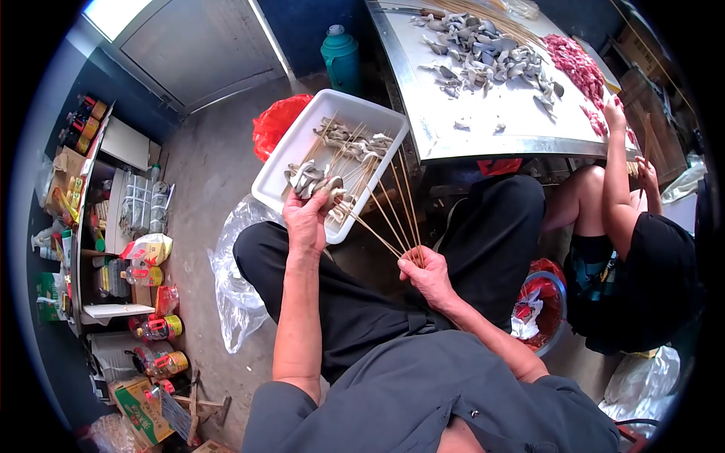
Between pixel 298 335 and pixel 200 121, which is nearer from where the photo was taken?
pixel 298 335

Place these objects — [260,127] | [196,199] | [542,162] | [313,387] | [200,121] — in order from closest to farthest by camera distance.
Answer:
1. [313,387]
2. [260,127]
3. [542,162]
4. [196,199]
5. [200,121]

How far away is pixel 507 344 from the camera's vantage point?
30.0cm

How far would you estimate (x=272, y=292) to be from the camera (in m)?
0.383

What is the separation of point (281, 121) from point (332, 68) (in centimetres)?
28.5

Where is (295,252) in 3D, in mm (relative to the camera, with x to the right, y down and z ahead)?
(-103, 31, 355)

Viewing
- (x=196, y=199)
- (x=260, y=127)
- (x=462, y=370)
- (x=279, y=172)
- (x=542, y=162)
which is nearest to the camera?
(x=462, y=370)

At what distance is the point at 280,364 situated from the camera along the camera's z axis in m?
0.312

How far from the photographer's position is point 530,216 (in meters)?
0.317

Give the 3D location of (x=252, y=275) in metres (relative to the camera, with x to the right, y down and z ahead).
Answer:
(-0.194, 0.077, 0.378)

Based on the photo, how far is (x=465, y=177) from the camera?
2.661 ft

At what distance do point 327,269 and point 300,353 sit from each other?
17.0 cm

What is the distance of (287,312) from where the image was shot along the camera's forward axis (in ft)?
1.110

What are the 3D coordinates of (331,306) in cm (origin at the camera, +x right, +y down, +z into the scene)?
(-5.4, 13.6, 40.5)

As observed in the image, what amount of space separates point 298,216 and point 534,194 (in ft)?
1.316

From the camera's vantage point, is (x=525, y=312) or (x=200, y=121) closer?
(x=525, y=312)

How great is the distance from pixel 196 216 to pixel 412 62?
1072 millimetres

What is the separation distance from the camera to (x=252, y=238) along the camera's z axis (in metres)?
0.378

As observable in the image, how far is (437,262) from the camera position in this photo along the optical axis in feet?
1.267

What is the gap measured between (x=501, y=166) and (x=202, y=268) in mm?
1248

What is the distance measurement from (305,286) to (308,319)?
0.181ft

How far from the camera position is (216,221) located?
88.8 centimetres
